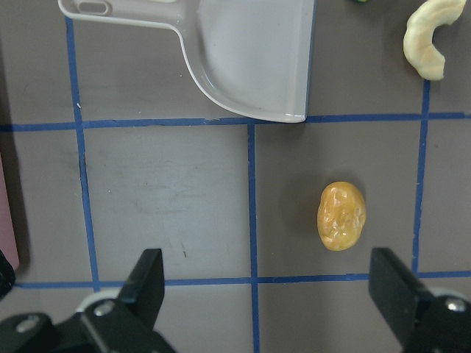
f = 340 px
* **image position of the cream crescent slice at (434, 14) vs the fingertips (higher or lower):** higher
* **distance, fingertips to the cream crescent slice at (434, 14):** 16.5 inches
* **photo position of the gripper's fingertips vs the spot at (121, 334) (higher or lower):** higher
